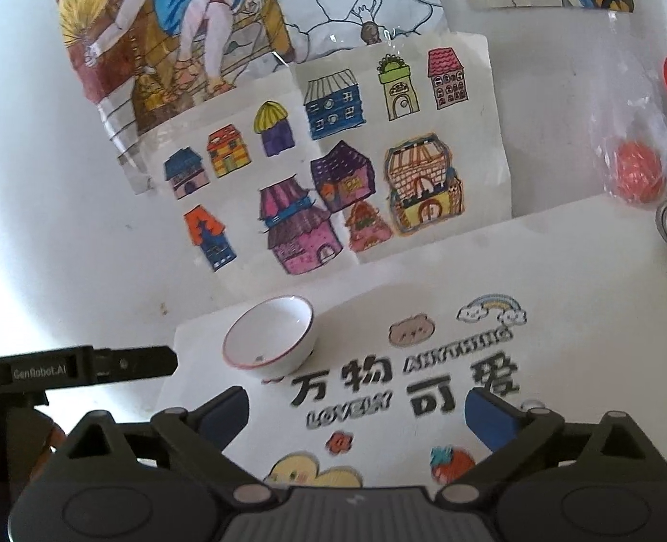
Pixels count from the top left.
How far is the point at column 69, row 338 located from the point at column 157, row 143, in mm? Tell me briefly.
Straight-line distance, the point at column 69, row 338 to the point at column 157, row 143: 382 mm.

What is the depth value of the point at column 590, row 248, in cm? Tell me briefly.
The point at column 590, row 248 has a depth from the camera of 28.0 cm.

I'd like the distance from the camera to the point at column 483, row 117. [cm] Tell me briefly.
The depth of the point at column 483, row 117 is 32.4 cm.

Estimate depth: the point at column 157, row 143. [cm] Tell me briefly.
The point at column 157, row 143 lies at roughly 33.1 cm from the camera.

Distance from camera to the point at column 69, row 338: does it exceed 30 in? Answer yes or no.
No.

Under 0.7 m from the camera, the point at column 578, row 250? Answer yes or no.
Yes.

